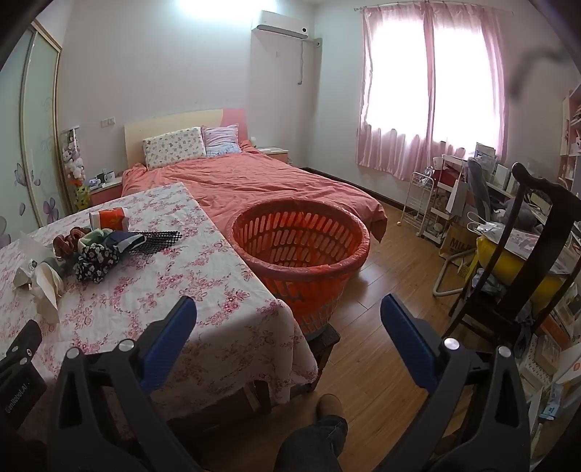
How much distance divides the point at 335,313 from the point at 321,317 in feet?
2.526

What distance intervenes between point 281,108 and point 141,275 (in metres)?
3.156

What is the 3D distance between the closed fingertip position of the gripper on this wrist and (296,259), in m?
0.478

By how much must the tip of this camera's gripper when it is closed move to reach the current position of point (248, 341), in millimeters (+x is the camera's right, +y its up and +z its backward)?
(-50, -89, -114)

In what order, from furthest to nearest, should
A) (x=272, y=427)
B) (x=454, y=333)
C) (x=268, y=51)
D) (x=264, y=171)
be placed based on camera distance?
(x=268, y=51)
(x=264, y=171)
(x=454, y=333)
(x=272, y=427)

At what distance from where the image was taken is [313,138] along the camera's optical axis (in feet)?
10.510

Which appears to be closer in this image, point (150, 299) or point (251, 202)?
point (150, 299)

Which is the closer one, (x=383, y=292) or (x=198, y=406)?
(x=198, y=406)

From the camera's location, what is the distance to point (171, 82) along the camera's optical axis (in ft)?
5.920

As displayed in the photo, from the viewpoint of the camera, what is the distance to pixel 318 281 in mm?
321

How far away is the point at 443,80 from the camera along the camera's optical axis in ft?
4.540

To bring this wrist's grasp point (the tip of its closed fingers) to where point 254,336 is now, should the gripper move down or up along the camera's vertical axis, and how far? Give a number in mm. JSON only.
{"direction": "down", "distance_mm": 82}

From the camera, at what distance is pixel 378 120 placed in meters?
2.241

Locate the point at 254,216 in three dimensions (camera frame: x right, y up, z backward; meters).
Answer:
(-0.080, 0.046, -0.507)

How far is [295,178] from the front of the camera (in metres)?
1.575

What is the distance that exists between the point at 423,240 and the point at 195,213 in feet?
6.526

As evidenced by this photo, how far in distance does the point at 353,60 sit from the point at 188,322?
10.750ft

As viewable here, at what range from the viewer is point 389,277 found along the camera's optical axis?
4.573 ft

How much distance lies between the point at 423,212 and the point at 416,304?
133.5cm

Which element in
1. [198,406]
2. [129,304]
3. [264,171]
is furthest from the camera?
[264,171]

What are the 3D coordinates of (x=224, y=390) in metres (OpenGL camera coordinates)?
(-0.098, -0.233, -0.269)

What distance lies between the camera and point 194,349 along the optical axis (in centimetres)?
19.6

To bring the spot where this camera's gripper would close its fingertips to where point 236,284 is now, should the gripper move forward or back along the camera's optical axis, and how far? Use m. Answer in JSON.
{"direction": "forward", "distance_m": 0.143}

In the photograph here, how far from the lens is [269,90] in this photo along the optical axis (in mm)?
2555

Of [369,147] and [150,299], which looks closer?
[150,299]

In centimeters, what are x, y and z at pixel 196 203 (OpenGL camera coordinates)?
(-21.8, 7.9, -49.0)

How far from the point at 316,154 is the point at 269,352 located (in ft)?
10.961
